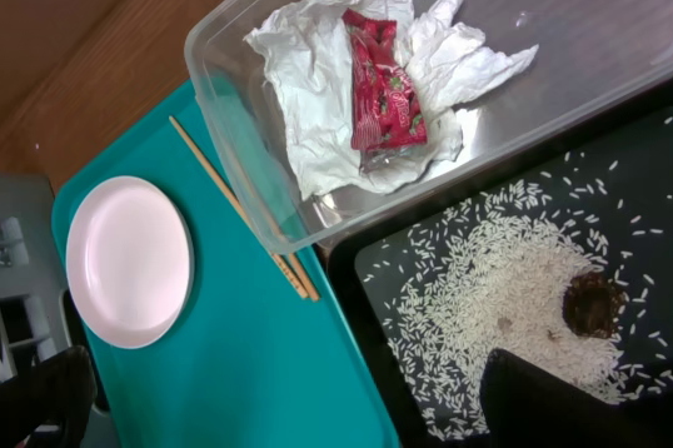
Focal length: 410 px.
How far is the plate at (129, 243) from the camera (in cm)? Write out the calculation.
Physical size: about 19.0 cm
Edges: (128, 177), (128, 348)
Apparent size = 348 - 177 = 171 px
Distance from the camera = focal length * physical size / apparent size = 410 * 19.0 / 171 = 45.6 cm
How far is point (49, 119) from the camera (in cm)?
53.3
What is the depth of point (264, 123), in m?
0.38
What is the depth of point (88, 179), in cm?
48.9
